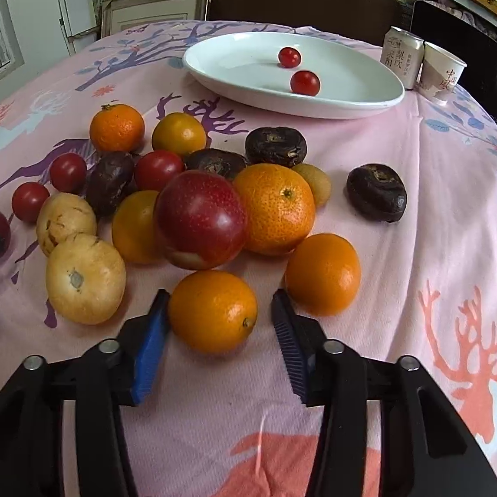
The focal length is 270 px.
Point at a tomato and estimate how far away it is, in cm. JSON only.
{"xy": [159, 166], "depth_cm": 15.5}
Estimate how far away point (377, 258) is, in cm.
13.6
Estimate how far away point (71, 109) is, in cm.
26.5
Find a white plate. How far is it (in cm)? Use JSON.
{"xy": [238, 67], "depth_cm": 29.1}
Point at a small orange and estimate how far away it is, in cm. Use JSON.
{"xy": [212, 307], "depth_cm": 9.5}
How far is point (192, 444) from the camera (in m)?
0.085
